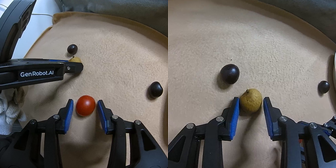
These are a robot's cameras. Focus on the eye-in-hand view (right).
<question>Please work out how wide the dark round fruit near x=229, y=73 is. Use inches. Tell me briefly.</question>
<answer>For the dark round fruit near x=229, y=73, the width is 0.9 in.</answer>
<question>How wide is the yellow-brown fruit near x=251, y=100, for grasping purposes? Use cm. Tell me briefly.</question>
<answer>A grasp on the yellow-brown fruit near x=251, y=100 requires a jaw opening of about 3.0 cm.</answer>
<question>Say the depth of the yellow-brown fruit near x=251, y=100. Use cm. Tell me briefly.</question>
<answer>The depth of the yellow-brown fruit near x=251, y=100 is 11.0 cm.</answer>
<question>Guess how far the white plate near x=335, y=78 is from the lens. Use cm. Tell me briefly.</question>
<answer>Seen from the camera, the white plate near x=335, y=78 lies at a depth of 17.6 cm.</answer>
